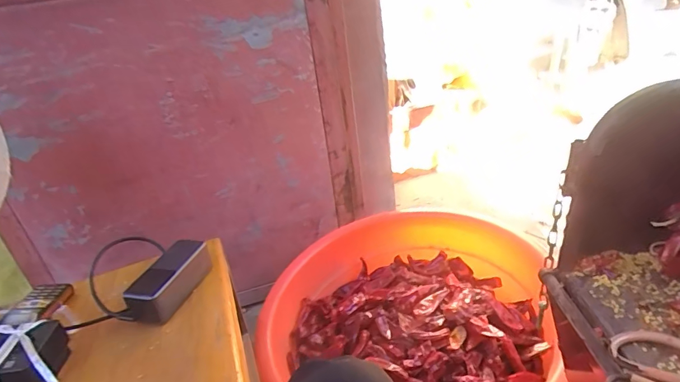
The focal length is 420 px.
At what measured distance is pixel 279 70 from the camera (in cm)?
88.9

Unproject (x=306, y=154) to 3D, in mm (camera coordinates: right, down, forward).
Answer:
(-81, -88, 1002)

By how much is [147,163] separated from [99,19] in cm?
28.3

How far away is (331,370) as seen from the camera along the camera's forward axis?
1.335 ft

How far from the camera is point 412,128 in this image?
1.455 m

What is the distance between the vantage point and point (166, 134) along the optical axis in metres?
0.867

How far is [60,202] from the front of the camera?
2.864 feet

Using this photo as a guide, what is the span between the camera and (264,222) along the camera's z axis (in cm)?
104.6

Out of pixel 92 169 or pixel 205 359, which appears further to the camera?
pixel 92 169

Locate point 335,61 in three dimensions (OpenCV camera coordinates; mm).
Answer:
(-9, -290, 936)

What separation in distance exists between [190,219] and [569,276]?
791 mm

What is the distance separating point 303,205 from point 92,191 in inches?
18.41

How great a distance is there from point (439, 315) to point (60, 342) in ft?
1.947

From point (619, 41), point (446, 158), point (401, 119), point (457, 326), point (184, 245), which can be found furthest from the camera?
point (619, 41)

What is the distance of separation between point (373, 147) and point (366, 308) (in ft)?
1.750

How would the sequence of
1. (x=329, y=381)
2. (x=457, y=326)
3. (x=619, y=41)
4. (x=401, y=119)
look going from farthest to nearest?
(x=619, y=41) > (x=401, y=119) > (x=457, y=326) > (x=329, y=381)

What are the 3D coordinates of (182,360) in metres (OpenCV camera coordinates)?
(-0.187, 0.201, 0.493)

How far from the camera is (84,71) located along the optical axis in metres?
0.785

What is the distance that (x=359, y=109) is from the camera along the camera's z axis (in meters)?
1.143

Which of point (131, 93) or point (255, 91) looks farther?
point (255, 91)

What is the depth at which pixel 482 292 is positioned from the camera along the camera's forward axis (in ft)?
2.730

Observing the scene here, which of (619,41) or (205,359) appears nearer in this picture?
(205,359)

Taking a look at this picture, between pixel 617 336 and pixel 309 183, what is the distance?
739 mm
